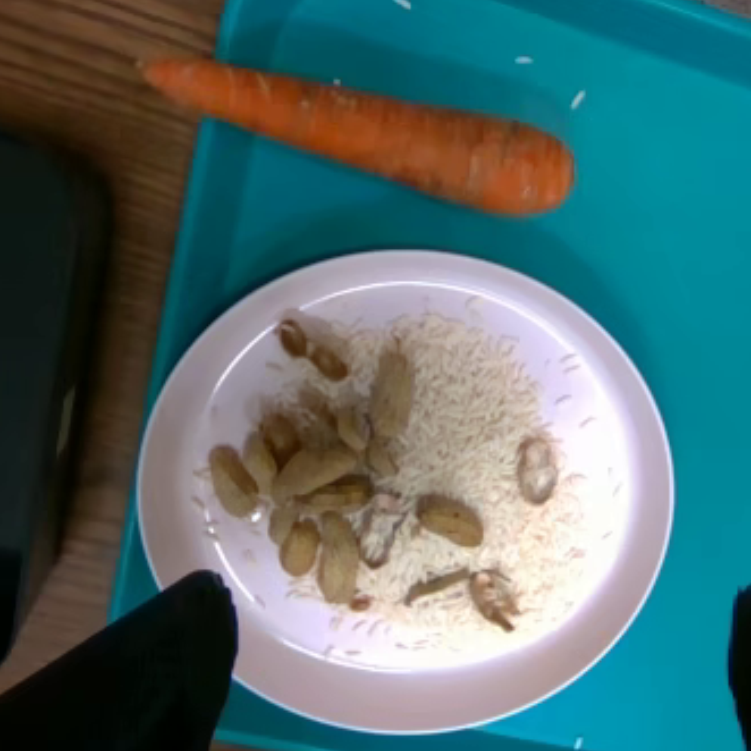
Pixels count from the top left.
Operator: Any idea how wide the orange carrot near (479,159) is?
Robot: 2.1cm
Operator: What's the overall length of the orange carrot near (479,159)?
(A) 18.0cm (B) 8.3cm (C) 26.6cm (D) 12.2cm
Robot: D
